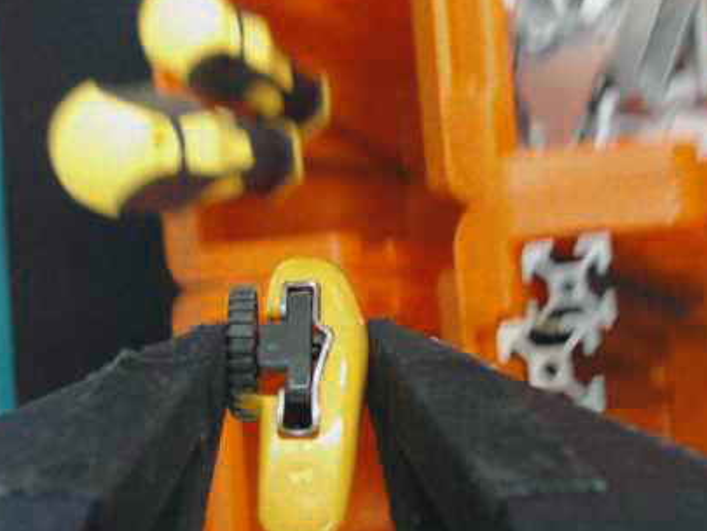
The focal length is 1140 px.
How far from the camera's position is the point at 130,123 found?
26.8 cm

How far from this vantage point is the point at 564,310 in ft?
0.878

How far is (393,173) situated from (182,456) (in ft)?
1.256

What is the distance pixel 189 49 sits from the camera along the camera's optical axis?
318 mm

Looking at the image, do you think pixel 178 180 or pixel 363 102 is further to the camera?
pixel 363 102

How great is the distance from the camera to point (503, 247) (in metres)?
0.271

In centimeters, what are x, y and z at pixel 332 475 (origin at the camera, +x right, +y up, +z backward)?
(-0.3, -2.6, -13.7)

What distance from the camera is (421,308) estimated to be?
356 millimetres

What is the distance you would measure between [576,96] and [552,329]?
76mm

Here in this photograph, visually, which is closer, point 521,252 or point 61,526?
point 61,526

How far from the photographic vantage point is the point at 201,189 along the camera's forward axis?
0.972ft

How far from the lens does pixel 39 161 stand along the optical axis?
0.481m

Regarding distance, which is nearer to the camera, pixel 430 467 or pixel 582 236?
pixel 430 467

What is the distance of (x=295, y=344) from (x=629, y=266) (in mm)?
189

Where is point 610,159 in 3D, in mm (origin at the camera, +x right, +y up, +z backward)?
(59, 24, -269)

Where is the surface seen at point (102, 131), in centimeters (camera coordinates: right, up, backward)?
(-5.9, 3.2, -26.6)

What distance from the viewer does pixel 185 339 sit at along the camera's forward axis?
0.440 feet

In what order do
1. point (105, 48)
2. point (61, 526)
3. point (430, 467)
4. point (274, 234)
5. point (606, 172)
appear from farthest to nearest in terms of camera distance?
point (105, 48) > point (274, 234) > point (606, 172) > point (430, 467) > point (61, 526)

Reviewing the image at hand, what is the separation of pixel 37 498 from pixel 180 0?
0.842 feet

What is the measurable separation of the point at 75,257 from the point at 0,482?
0.417 m

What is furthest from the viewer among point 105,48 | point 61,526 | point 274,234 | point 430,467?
point 105,48

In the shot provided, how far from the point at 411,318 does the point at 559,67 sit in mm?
90

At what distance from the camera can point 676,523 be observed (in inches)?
3.36
